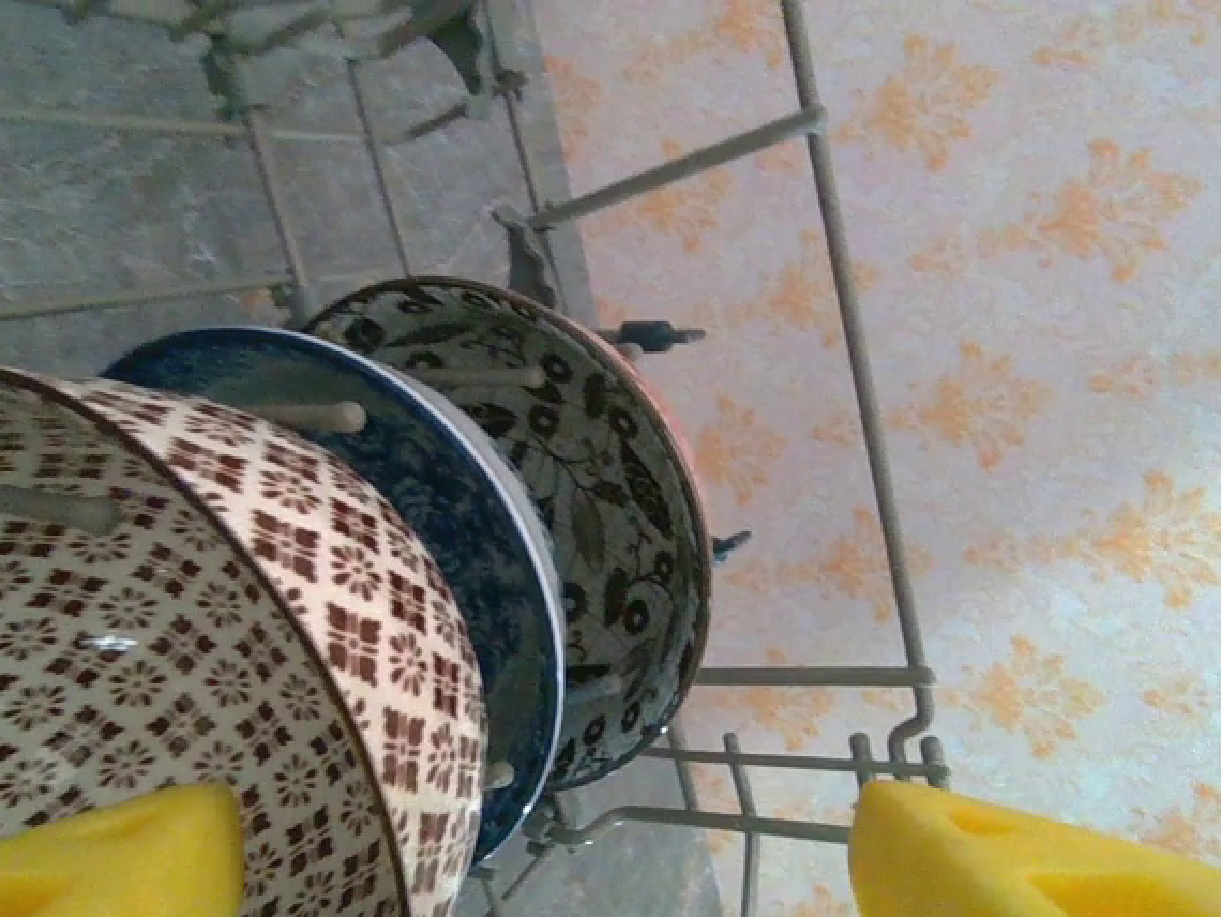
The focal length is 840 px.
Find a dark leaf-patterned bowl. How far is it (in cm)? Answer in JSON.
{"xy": [600, 459], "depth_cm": 16.5}
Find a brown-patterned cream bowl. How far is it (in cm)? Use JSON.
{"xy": [123, 590], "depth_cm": 15.3}
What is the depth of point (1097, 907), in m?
0.071
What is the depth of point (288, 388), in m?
0.142
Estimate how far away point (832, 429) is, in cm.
43.0
